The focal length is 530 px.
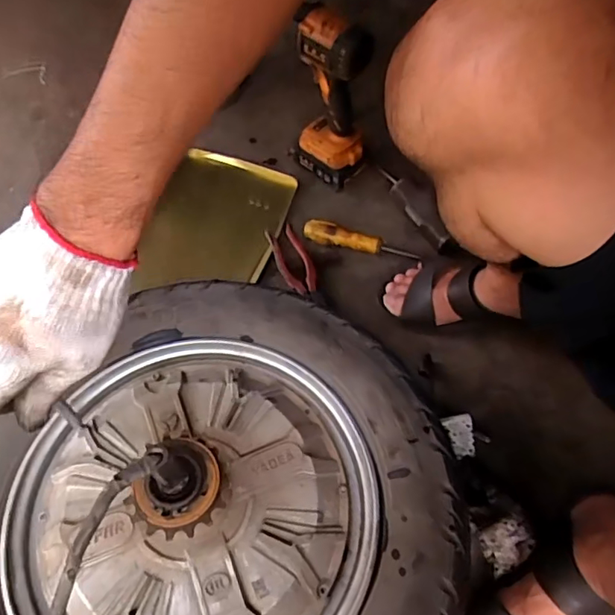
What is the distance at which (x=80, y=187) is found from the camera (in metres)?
0.28

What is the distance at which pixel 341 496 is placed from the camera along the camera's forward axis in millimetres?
391

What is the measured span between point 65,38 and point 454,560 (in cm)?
137.9

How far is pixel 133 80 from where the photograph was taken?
0.27 metres

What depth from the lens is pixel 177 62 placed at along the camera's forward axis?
26.8 centimetres

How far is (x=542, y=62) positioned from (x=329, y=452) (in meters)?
0.29

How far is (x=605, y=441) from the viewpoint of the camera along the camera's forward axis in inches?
25.07

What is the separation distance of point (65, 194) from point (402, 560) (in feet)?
1.02

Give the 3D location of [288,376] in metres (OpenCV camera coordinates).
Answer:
(-0.016, 0.059, 0.447)

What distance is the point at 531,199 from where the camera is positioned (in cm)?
27.6

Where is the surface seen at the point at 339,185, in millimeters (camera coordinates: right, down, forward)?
(50, -191, 839)

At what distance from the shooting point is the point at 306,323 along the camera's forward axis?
0.45 m

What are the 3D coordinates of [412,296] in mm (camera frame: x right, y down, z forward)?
(140, -15, 706)

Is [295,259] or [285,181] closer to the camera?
[295,259]

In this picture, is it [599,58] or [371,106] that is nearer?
[599,58]

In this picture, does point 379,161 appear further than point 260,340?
Yes

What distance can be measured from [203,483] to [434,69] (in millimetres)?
265

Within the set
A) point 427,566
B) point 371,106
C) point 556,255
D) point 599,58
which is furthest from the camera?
point 371,106

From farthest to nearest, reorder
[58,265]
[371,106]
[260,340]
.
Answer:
[371,106], [260,340], [58,265]

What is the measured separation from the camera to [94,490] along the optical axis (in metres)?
0.38

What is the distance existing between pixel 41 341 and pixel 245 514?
0.18 m

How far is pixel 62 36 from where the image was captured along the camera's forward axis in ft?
4.10

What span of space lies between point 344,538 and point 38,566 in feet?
0.71
